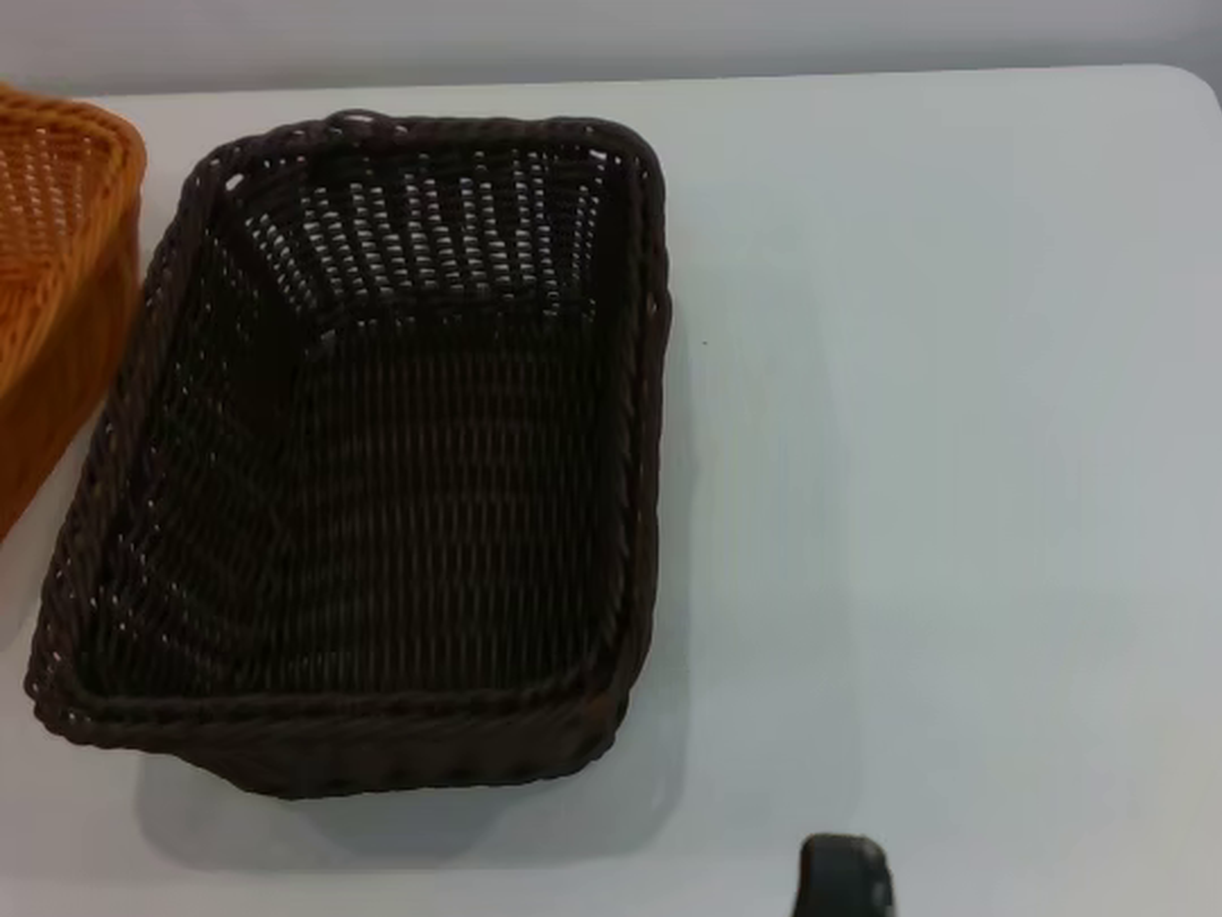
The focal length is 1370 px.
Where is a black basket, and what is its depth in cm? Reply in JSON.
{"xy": [374, 453], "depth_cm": 58.2}
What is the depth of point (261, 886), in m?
0.48
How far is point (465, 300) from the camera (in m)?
0.63
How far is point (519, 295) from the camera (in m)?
0.63
